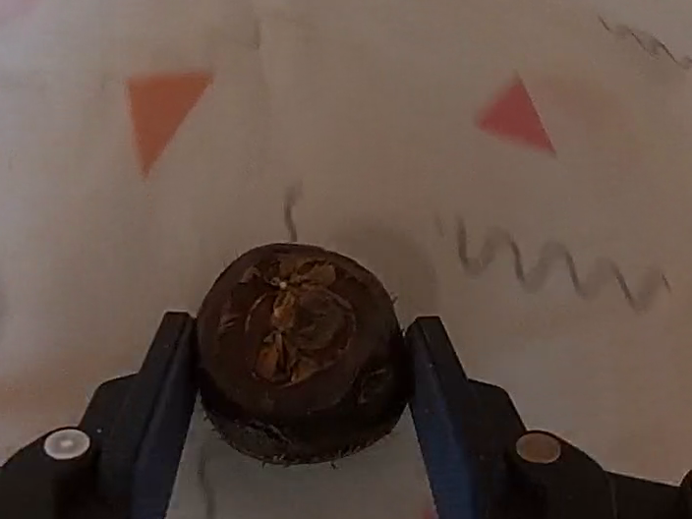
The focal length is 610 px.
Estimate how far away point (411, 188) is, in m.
0.158
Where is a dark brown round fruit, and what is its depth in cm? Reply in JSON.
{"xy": [302, 372], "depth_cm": 9.6}
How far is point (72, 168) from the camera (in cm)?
14.5
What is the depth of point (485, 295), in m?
0.144
